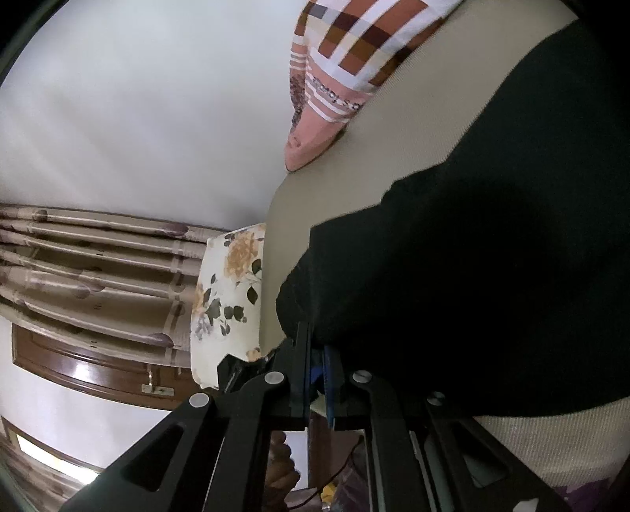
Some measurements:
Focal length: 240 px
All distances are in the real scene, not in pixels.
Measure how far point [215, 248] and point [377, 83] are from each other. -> around 838 mm
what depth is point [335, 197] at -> around 395 mm
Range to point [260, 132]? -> around 632 mm
